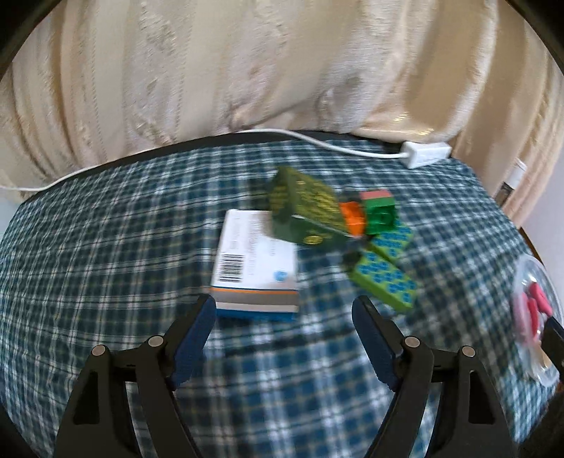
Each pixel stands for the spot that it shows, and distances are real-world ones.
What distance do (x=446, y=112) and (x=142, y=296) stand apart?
20.23 inches

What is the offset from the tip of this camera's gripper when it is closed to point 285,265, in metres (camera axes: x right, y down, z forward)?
(0.003, -0.014, 0.039)

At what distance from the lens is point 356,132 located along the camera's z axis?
355 mm

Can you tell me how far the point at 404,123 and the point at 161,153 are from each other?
1.501ft

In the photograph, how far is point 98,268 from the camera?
170 millimetres

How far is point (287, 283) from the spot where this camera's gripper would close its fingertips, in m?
0.029

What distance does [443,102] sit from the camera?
25.4cm

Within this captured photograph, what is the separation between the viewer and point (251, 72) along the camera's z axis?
0.861 ft

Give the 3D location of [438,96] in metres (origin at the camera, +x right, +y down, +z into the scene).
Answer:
(0.293, -0.266, 0.260)

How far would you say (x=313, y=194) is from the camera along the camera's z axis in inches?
7.34

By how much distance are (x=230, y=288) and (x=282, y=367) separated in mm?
70

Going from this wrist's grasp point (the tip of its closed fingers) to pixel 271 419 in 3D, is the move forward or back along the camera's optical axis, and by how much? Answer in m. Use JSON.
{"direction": "back", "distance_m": 0.022}

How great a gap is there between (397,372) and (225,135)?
1.318ft

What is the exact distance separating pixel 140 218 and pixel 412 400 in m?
0.284

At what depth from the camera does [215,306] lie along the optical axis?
0.108m

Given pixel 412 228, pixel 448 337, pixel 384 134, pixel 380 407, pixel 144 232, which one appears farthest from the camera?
pixel 384 134

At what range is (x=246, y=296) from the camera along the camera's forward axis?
0.151 metres

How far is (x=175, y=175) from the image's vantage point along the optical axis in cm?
27.6

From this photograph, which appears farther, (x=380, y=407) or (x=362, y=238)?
(x=362, y=238)

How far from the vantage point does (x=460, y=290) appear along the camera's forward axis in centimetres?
17.7

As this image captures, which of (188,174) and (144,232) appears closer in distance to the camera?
(144,232)

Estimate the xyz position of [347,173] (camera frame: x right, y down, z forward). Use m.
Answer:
(0.094, -0.094, 0.297)

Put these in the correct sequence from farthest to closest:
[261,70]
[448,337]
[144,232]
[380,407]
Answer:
[261,70], [144,232], [448,337], [380,407]

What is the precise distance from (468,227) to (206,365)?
37.9 centimetres

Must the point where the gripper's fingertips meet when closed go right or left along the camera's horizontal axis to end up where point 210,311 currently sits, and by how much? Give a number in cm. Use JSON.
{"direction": "left", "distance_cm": 3.7}

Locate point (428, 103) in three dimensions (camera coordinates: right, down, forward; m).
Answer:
(0.282, -0.261, 0.287)

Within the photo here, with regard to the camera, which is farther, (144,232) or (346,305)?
(144,232)
